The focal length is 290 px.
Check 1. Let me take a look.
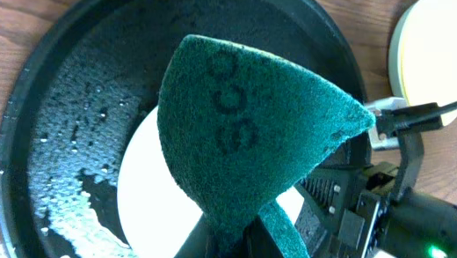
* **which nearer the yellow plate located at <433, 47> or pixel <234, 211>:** pixel <234, 211>
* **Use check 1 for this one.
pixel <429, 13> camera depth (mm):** 378
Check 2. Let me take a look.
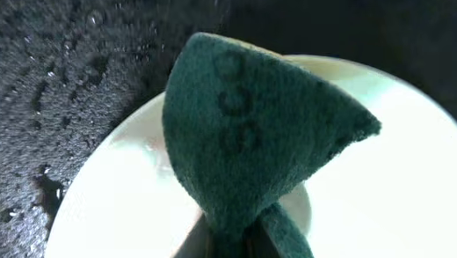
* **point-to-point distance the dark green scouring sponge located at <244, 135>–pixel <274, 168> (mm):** 12
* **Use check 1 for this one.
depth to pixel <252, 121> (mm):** 76
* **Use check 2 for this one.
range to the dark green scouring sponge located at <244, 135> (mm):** 75
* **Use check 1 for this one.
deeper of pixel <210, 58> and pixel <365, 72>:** pixel <365, 72>
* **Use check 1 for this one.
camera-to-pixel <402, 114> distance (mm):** 211
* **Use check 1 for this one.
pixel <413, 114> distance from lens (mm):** 212
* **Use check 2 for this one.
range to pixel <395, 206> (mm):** 124
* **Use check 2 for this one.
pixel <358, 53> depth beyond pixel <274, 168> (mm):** 44
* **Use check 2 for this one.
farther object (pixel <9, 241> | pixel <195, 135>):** pixel <9, 241>
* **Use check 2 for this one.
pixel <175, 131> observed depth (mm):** 81
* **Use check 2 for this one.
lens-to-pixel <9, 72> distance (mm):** 106
